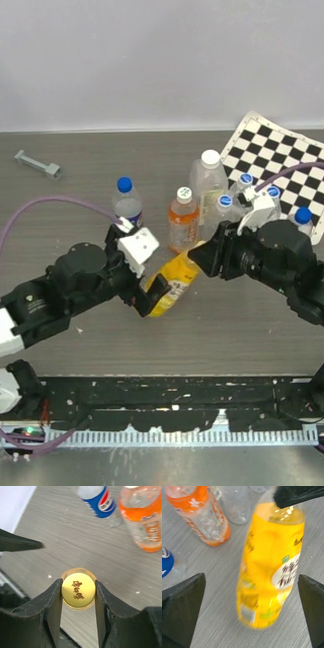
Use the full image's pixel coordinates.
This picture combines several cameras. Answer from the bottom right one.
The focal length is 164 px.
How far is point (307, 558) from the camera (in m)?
0.359
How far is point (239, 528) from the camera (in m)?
0.394
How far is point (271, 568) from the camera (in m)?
0.167
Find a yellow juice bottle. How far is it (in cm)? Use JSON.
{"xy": [269, 565], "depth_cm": 16.5}
